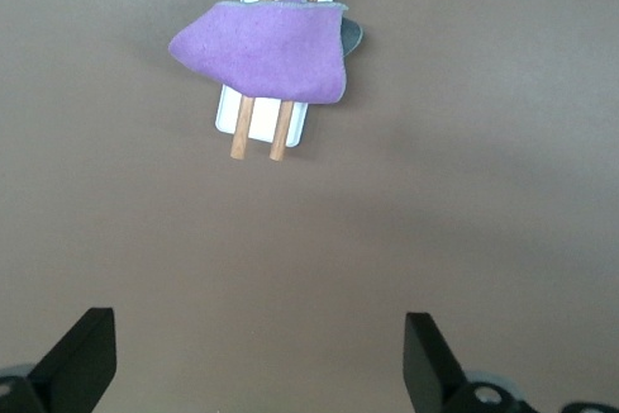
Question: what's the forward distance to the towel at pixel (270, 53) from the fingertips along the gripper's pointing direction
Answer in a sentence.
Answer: Looking down the gripper's axis, the fingertips are behind the towel at pixel (270, 53) by 0.315 m.

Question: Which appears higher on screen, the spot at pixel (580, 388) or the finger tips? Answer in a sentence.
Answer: In the photo, the finger tips appear higher than the spot at pixel (580, 388).

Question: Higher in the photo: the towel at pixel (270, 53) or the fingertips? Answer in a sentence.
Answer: In the photo, the towel at pixel (270, 53) appears higher than the fingertips.

